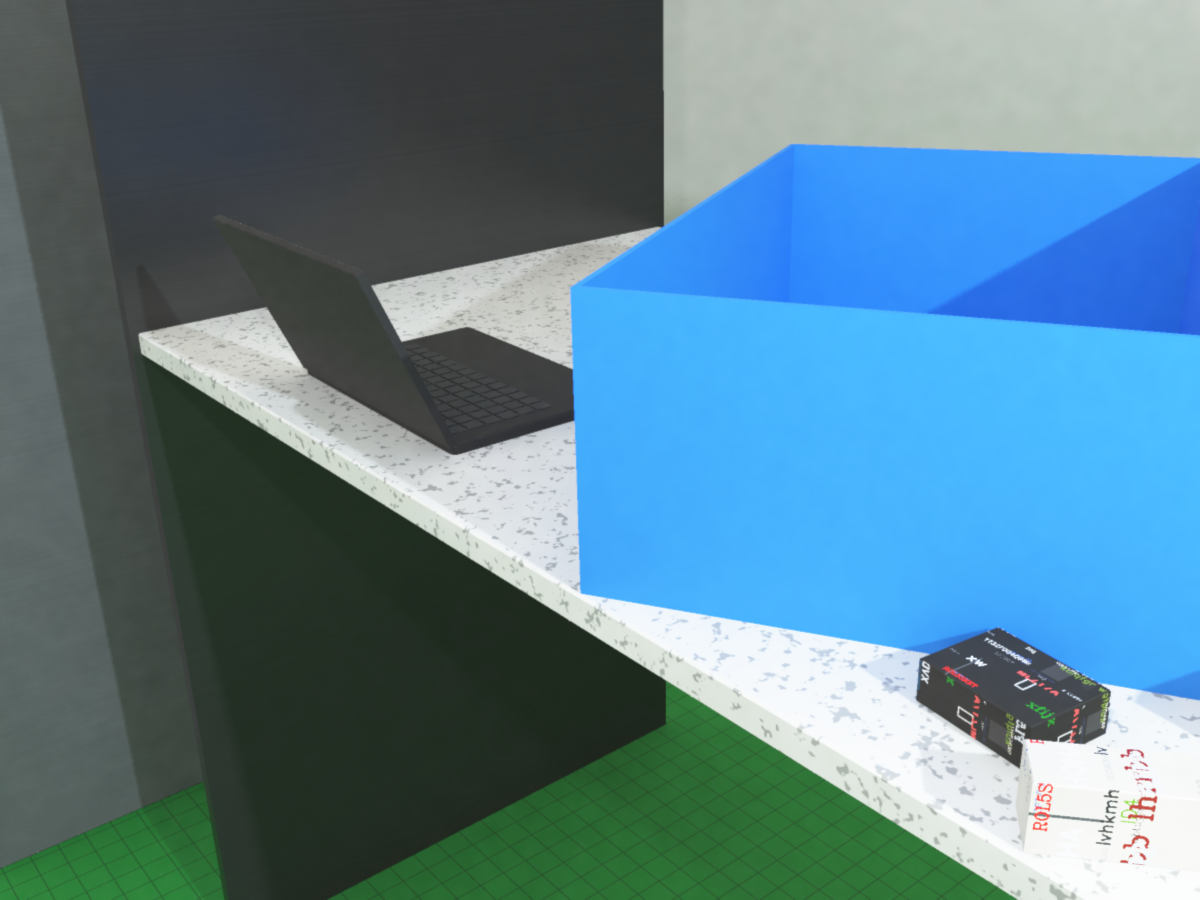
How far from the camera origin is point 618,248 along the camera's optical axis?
1.827 metres

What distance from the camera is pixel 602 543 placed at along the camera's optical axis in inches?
33.23

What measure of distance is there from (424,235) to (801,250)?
0.587 metres

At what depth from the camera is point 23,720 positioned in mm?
1950

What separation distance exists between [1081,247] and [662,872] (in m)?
1.197

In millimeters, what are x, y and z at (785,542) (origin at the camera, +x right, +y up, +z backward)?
(119, -59, -792)

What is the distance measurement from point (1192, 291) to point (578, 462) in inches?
25.43

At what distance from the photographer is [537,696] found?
6.841 ft

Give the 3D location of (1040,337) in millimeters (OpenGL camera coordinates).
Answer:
(244, 62, -687)

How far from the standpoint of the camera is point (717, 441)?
0.784 meters

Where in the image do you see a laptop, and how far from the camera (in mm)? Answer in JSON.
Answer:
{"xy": [376, 363], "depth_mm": 1102}

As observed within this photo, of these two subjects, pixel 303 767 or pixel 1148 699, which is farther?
pixel 303 767

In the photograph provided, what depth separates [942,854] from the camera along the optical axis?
6.497ft

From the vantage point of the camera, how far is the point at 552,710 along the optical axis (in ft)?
6.949

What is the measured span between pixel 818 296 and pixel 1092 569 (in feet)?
2.171

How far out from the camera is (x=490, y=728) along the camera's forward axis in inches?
80.18

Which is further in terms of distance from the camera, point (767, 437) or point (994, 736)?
point (767, 437)

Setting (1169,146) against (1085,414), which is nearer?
(1085,414)
